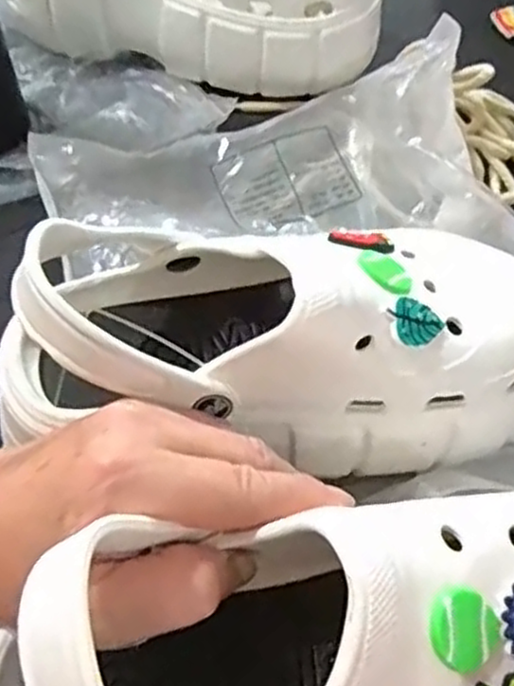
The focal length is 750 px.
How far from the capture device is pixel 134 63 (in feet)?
1.670

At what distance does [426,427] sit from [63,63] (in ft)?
1.182

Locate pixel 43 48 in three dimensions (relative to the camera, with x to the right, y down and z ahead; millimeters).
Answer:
(-146, -202, 512)

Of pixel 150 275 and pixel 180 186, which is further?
pixel 180 186

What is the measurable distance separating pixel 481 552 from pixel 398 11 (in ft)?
1.479

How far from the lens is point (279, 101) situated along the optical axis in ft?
1.589

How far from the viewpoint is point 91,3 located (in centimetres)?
48.3

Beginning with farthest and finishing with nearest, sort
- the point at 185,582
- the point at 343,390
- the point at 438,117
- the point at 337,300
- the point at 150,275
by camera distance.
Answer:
the point at 438,117 > the point at 150,275 > the point at 343,390 > the point at 337,300 > the point at 185,582

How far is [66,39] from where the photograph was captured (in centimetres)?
50.3

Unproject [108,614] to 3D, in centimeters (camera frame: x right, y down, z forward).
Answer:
(-4.4, 8.0, 22.4)

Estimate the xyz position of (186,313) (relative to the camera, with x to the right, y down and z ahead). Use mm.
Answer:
(-33, -14, 352)

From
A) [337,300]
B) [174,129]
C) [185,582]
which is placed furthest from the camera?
[174,129]

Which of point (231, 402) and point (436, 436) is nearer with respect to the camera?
point (231, 402)

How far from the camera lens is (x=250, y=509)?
0.230m

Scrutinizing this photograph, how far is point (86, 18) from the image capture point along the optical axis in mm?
491

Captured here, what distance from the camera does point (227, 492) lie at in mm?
227

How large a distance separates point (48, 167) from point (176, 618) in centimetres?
28.1

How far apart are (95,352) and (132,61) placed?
32.3 cm

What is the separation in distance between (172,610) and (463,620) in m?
0.087

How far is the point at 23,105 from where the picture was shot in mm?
477

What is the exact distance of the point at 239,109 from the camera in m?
0.479

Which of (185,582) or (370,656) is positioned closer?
(370,656)

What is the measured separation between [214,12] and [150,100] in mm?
69
